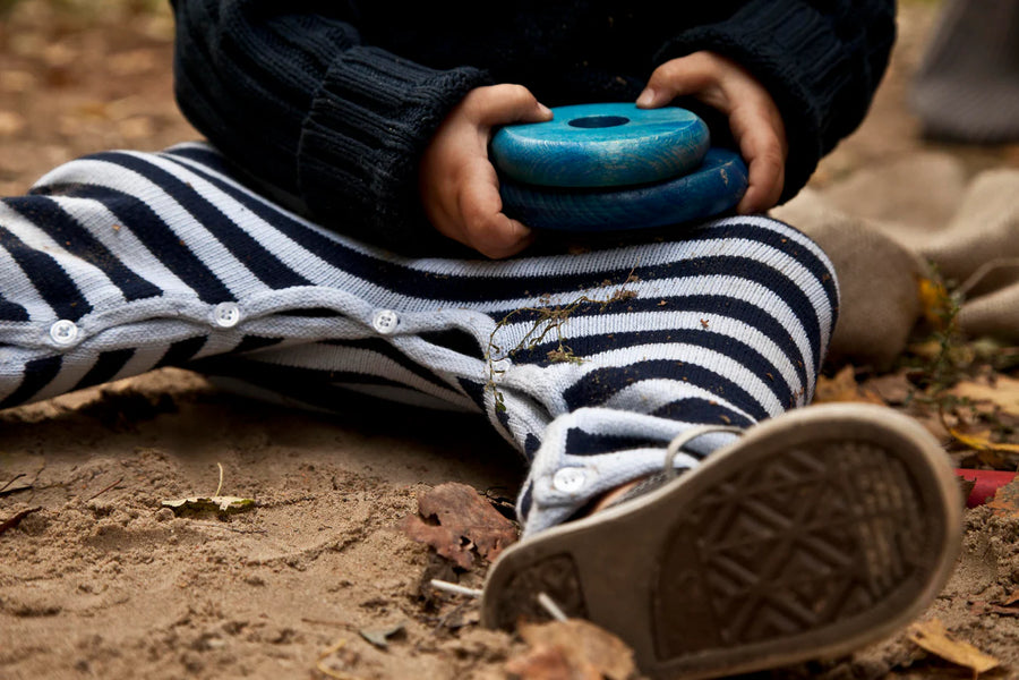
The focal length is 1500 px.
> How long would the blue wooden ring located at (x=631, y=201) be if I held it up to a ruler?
around 8.7 centimetres
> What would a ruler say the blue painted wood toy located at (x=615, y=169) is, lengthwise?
around 9.0 centimetres
